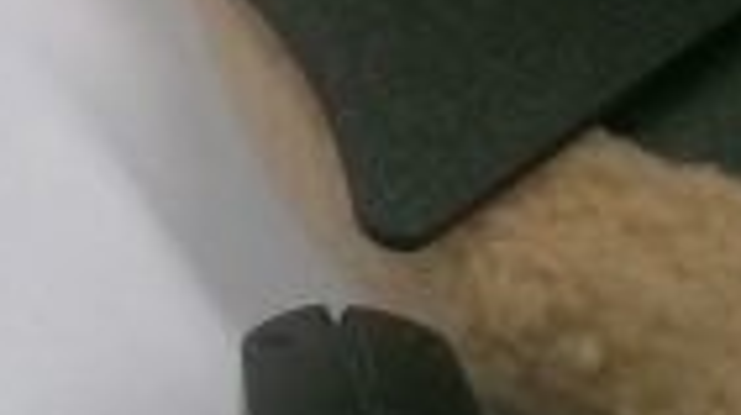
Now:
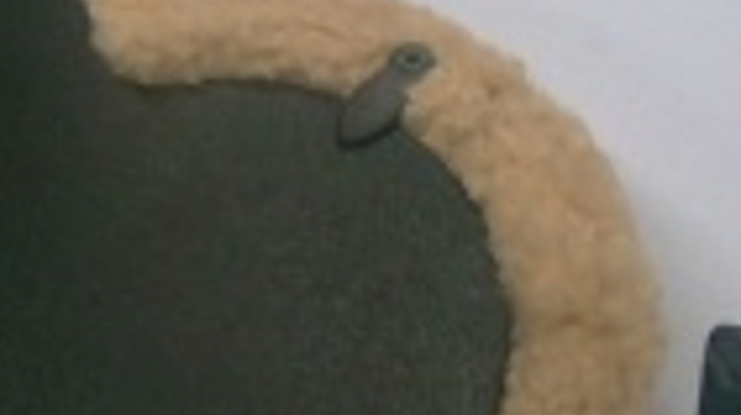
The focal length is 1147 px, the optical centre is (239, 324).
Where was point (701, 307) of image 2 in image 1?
out of view
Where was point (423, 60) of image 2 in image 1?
out of view
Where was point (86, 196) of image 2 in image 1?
out of view
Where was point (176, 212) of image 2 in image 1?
out of view
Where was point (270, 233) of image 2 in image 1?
out of view
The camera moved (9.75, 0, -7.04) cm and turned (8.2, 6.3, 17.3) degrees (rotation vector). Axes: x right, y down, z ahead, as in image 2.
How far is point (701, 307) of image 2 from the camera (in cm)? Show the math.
Match in image 1: out of view, so can't triangulate
Depth by eye ≈ 18.6 cm
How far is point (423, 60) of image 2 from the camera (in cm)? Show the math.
Match in image 1: out of view, so can't triangulate
Depth by eye ≈ 17.8 cm
